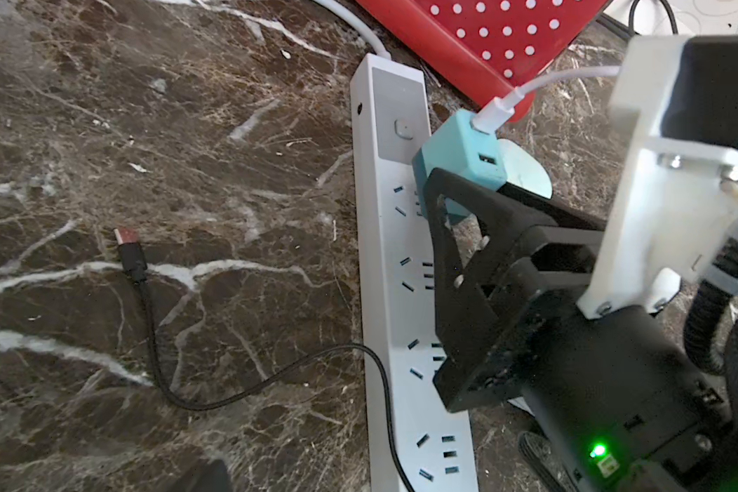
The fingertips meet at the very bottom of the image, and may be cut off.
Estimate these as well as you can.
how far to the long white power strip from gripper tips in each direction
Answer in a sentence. Head 0.8 inches to the left, 0.6 inches up and 9.1 inches forward.
